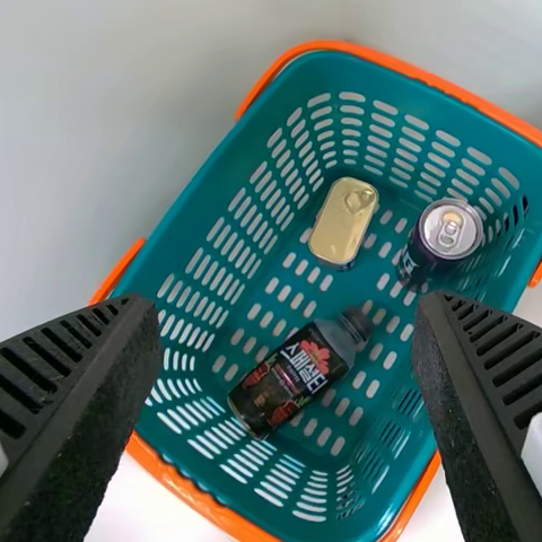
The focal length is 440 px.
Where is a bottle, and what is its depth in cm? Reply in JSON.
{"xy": [296, 374], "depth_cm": 43.5}
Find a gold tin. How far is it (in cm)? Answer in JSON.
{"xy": [344, 223], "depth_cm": 49.2}
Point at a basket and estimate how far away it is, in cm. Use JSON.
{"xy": [200, 186], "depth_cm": 34.9}
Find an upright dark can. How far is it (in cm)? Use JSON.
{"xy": [452, 232], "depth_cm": 37.8}
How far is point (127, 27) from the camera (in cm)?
33.8
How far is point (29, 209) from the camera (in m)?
0.348
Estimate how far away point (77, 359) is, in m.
0.092
